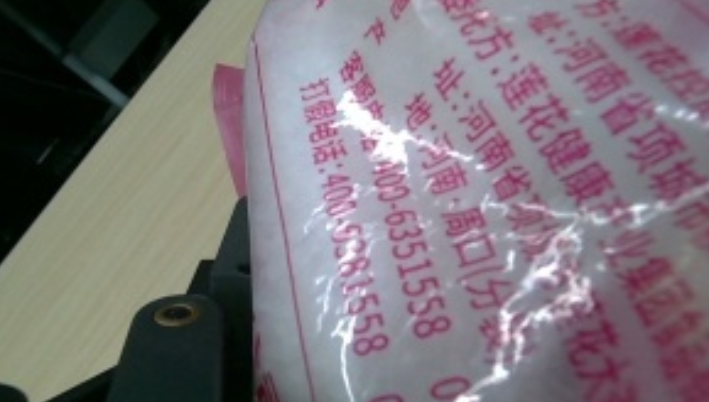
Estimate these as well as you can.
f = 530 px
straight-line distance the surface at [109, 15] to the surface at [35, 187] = 52.2 centimetres.
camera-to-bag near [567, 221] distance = 6.8 centimetres.
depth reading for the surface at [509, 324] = 6.4 centimetres.
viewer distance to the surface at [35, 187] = 144.7 centimetres.
